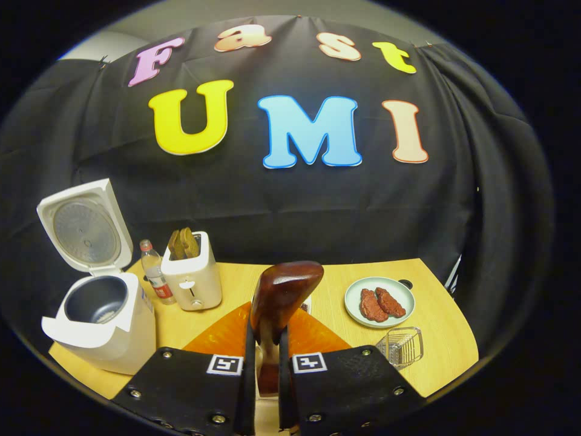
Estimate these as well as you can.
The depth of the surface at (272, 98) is 21.2 in.
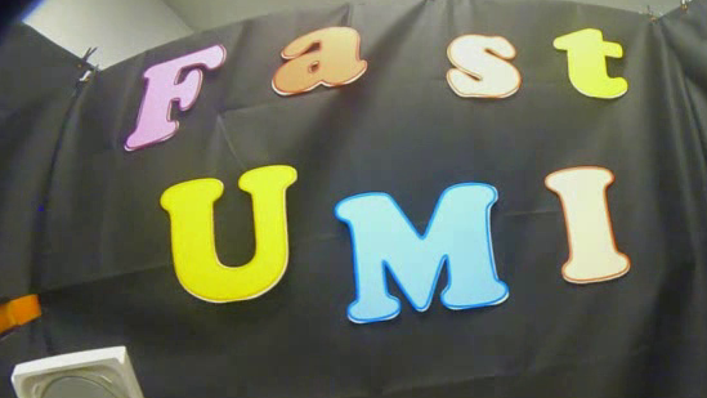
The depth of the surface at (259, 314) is 33.6 in.
